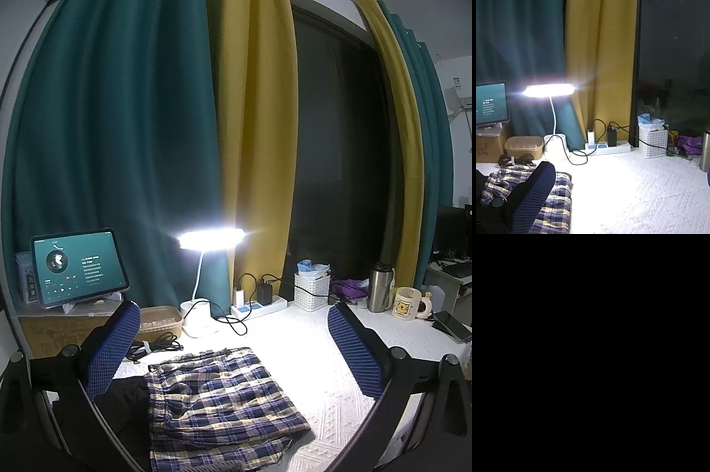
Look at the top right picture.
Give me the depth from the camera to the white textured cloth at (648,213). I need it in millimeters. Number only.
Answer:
406
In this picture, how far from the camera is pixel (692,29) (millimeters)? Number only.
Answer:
663
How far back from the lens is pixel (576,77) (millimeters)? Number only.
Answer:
611
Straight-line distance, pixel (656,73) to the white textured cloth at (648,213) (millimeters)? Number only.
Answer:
548
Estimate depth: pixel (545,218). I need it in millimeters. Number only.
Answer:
385
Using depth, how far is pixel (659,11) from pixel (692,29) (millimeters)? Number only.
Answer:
180
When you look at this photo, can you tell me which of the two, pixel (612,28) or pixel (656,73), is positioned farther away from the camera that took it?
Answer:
pixel (656,73)
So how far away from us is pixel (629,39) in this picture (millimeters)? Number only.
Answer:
596
